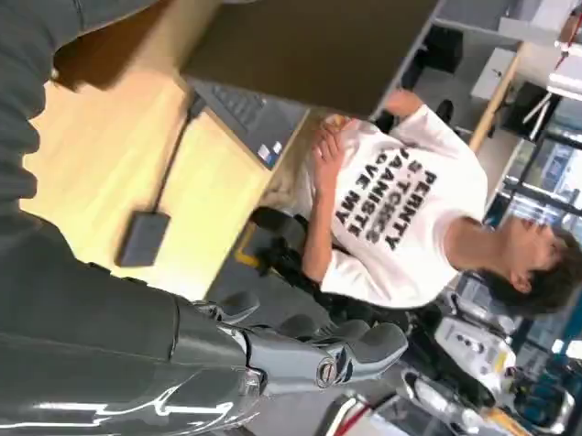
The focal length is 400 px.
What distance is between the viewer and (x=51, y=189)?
1.196ft

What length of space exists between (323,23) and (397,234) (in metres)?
0.684

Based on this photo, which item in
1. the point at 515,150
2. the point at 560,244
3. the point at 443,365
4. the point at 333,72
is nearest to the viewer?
the point at 333,72

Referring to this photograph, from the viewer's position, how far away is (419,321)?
6.828 ft

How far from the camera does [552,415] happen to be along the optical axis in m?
1.751

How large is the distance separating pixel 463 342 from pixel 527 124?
1.977 metres

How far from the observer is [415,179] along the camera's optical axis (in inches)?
37.84

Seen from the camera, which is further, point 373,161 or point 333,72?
point 373,161

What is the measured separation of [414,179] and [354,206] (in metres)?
0.162

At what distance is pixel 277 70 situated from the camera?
14.02 inches

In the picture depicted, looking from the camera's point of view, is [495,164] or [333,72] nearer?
[333,72]

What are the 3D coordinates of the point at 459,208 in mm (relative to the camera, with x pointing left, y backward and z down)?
(-412, -953, -23)

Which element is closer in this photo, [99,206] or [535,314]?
[99,206]

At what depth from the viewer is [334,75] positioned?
12.74 inches

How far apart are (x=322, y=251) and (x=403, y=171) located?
28.1cm

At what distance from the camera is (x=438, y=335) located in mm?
1940

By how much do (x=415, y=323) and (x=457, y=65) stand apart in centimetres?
219.3

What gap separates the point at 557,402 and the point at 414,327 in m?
0.703

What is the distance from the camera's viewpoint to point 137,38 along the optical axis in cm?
35.0

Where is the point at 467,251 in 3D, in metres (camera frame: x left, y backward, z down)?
(-0.415, -0.914, 0.079)

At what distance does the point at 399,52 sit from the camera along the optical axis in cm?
29.9

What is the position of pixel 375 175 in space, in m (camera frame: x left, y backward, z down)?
(-0.208, -0.972, -0.105)

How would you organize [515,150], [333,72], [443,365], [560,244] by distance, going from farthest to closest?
[515,150]
[443,365]
[560,244]
[333,72]
